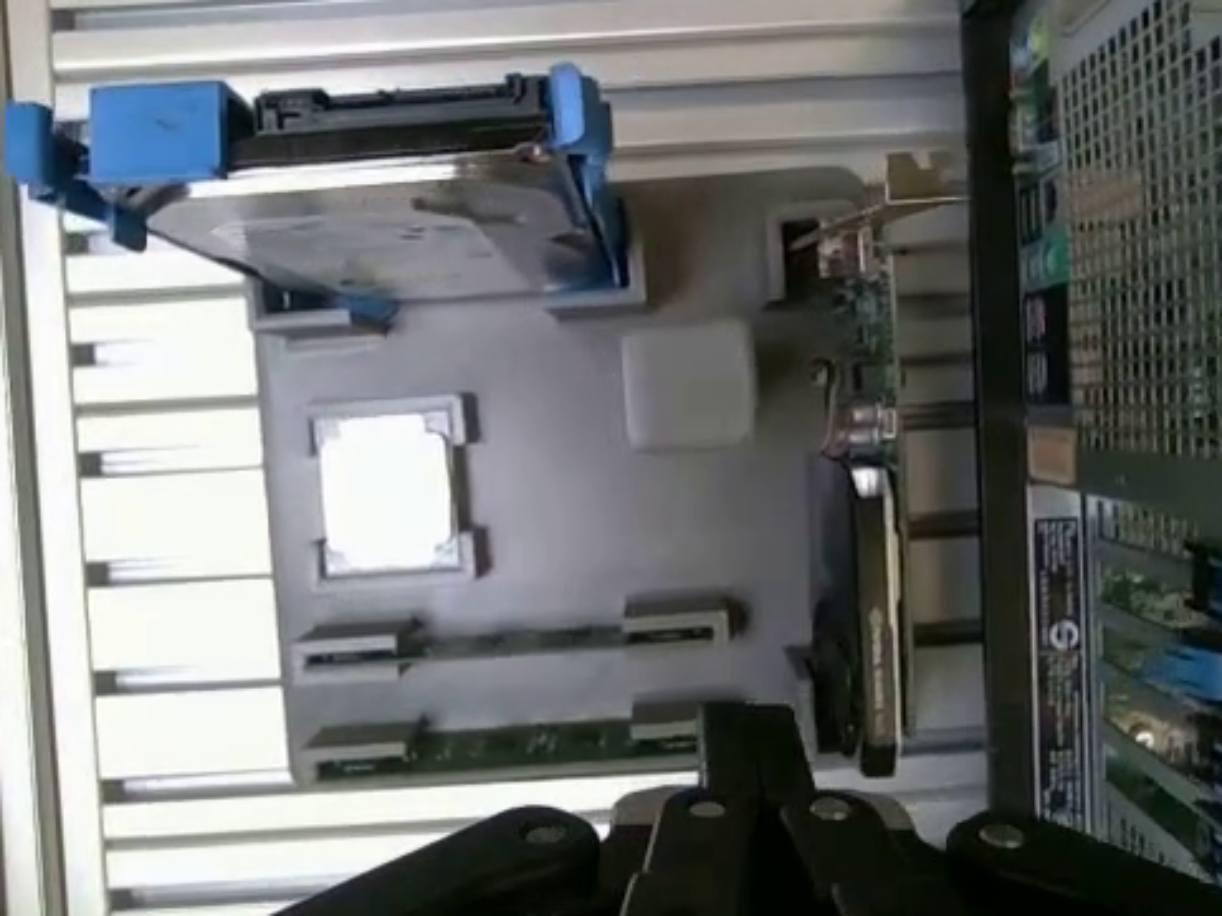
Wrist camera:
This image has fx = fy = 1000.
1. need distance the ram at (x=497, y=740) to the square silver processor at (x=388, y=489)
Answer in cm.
Approximately 9.4 centimetres.
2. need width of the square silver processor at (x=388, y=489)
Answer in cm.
Just about 4.8 centimetres.
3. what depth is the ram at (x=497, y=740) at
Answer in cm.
Depth: 34.4 centimetres.
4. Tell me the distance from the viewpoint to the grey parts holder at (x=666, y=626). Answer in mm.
332 millimetres, roughly.
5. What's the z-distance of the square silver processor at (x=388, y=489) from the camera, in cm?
Somewhere near 33.7 centimetres.
